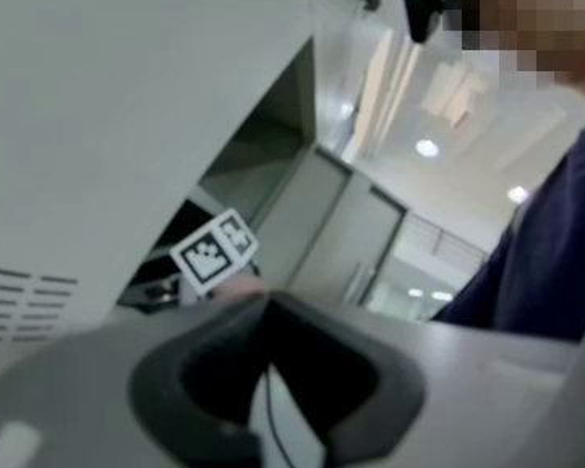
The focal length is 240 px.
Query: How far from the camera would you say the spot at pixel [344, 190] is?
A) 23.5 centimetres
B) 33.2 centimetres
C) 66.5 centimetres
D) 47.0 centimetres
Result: D
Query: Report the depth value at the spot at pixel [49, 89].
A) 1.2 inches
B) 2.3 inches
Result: B
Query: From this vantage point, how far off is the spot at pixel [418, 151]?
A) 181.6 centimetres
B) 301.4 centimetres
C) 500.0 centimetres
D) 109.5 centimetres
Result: C
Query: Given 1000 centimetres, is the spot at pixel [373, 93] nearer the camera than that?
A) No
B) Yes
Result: B
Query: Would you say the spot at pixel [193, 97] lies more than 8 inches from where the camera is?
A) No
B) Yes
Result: A
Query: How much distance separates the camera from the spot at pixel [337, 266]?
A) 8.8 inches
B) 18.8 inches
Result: B
